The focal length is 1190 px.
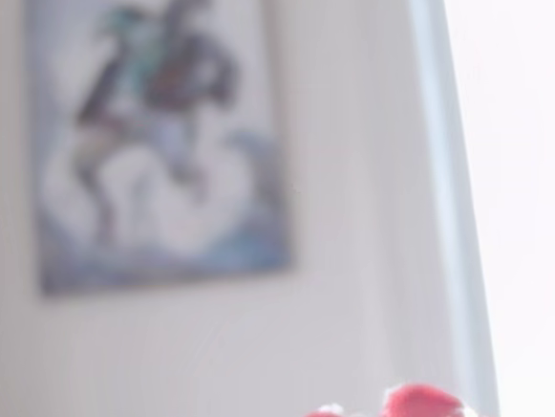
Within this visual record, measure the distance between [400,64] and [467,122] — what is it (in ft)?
0.492

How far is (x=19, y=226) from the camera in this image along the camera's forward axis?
195.6 cm

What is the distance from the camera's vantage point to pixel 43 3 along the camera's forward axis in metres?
2.031

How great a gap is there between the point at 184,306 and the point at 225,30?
1.533ft

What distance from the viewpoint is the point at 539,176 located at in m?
1.901

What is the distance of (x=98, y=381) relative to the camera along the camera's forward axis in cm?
188.0

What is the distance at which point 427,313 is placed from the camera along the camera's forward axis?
1.816m

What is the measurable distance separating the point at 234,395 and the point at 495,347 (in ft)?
1.381

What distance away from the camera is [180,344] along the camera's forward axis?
1870mm

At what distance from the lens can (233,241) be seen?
188.9 centimetres

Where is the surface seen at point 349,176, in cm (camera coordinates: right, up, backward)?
(11.4, 5.1, -188.0)

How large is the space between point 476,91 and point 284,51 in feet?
1.071

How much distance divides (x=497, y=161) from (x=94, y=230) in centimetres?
67.1

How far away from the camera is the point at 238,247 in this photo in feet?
6.189

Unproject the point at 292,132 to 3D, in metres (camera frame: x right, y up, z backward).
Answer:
(0.025, 0.123, -1.910)

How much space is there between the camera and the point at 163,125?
1.948m

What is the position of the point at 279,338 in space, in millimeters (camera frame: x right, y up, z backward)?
(3, -203, -1845)

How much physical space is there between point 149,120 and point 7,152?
0.258 m
